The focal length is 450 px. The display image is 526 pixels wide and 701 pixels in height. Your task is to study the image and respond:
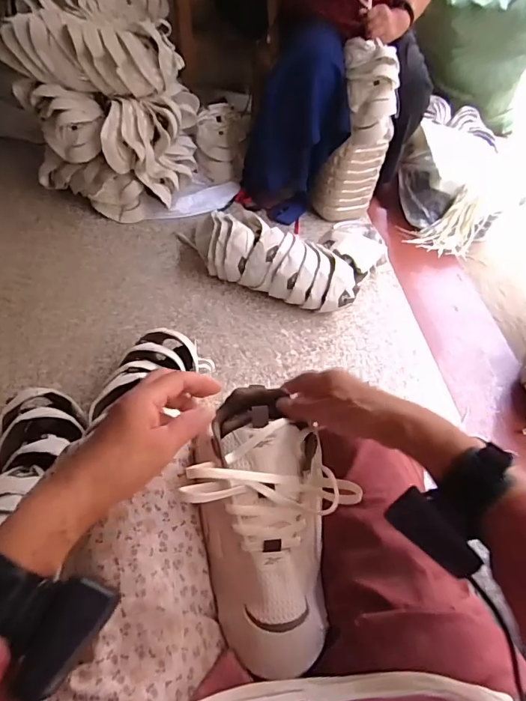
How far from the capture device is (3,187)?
1.353m

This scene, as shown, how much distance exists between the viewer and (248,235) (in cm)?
109.9

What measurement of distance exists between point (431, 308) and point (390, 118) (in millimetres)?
510

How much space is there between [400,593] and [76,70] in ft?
4.322

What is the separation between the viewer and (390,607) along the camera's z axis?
37.5 centimetres

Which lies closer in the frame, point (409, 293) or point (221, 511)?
point (221, 511)

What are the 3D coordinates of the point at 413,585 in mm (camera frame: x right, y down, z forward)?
(127, 199, 381)

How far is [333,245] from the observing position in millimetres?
1155

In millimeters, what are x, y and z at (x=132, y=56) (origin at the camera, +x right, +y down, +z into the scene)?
(-322, -728, 1115)

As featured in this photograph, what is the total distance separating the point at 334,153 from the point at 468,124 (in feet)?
2.935

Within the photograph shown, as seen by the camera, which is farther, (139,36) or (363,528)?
(139,36)

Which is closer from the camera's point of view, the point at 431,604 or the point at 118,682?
the point at 118,682

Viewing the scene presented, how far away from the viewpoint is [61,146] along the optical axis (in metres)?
1.178

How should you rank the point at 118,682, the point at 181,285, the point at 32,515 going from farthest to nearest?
the point at 181,285
the point at 118,682
the point at 32,515

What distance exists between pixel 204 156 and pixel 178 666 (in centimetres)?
142.3

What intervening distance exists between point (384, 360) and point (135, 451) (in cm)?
85.2

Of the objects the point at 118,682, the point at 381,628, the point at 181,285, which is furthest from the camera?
the point at 181,285

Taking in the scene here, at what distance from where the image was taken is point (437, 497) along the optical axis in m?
0.342

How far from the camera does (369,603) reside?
38.0 cm

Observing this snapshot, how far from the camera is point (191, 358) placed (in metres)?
0.917

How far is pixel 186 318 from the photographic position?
110.8cm

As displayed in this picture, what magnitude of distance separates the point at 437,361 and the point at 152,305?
0.717 meters

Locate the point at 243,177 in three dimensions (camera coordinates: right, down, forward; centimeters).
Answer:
(-6.3, -56.9, 147.8)
